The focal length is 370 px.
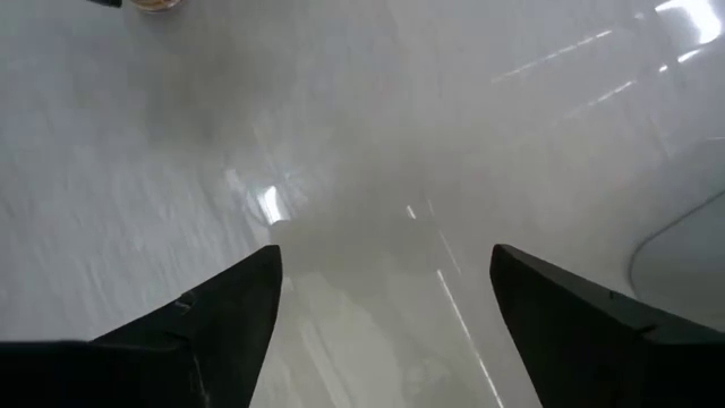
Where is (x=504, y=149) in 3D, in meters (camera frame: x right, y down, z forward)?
(0.091, -0.034, 0.234)

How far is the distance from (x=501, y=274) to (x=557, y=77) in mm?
186

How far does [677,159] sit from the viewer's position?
24.0 cm

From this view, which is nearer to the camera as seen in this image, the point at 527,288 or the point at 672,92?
the point at 527,288

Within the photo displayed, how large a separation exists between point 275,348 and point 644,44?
307 millimetres

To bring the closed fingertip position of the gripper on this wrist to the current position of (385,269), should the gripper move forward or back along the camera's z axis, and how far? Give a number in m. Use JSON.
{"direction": "forward", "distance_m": 0.122}

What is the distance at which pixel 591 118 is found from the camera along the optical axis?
0.776 feet

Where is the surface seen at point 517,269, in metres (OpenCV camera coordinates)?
(0.040, 0.017, 0.095)

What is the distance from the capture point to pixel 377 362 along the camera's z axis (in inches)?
9.11

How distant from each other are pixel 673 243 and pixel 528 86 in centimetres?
12.8

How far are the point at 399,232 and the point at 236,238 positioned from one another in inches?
3.96

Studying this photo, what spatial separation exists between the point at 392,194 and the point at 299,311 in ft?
0.304

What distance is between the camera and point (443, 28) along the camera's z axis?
0.759 ft

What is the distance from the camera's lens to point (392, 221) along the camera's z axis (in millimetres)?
231

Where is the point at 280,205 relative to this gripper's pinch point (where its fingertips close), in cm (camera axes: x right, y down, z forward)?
(-6.0, -1.6, 11.8)

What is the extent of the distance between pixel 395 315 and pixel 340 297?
1.45 inches

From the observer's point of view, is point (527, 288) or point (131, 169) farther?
point (131, 169)

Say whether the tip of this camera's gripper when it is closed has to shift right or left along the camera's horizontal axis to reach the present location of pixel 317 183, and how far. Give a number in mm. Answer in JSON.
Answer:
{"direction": "left", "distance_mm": 37}

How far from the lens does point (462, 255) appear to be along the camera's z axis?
0.234 m

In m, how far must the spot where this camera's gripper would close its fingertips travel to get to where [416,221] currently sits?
0.125

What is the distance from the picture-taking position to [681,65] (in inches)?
9.42

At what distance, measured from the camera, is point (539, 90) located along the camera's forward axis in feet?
0.771

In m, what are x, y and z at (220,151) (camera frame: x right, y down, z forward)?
(-0.086, -0.031, 0.225)

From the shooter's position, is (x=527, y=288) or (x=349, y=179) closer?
(x=527, y=288)

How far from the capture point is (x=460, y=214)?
0.766 feet
